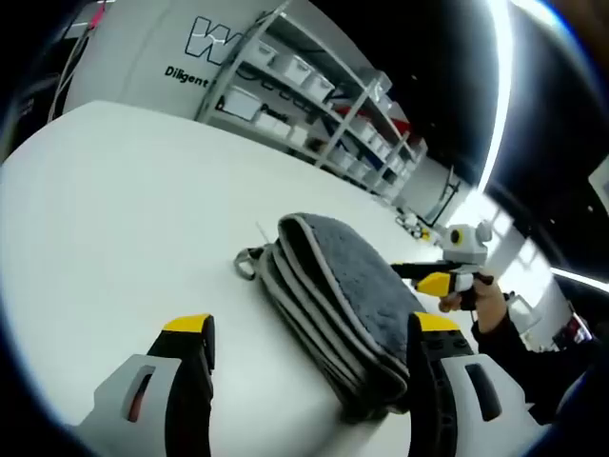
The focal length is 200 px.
Does the point at [140, 226] or the point at [310, 174] sit farther from the camera?
1: the point at [140, 226]
2: the point at [310, 174]

2

Taking depth into account, what's the distance between the point at [140, 226] and the point at [287, 138]?
1: 436.2 centimeters
2: 1357.4 centimeters
3: 769.5 centimeters
4: 247.3 centimeters

4

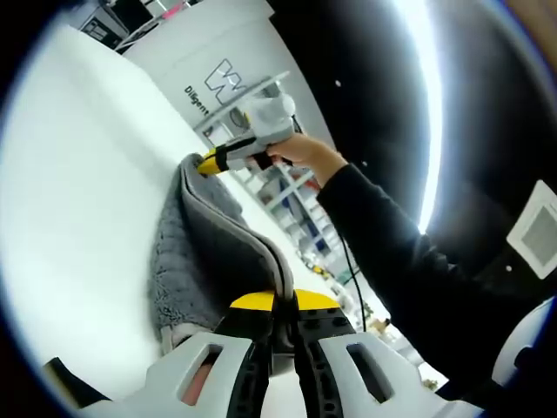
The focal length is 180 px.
Does the point at [164, 291] or the point at [302, 186] sit farther from the camera?
1: the point at [164, 291]
2: the point at [302, 186]

2

Taking depth into account, what's the distance between the point at [189, 100] and the point at [421, 158]?
1: 662.8 centimeters
2: 190.0 centimeters
3: 354.9 centimeters
4: 101.8 centimeters

3

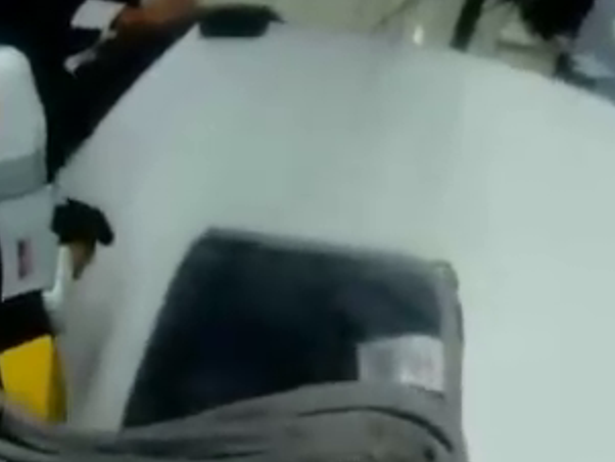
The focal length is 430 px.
Does the point at [215, 107] or the point at [524, 272] sit farther from the camera?
1: the point at [215, 107]
2: the point at [524, 272]

1

Taking depth into account, what's the distance between the point at [524, 272] and the point at [215, 107]?
1: 33.5 centimeters
2: 15.7 centimeters
3: 71.4 centimeters

1

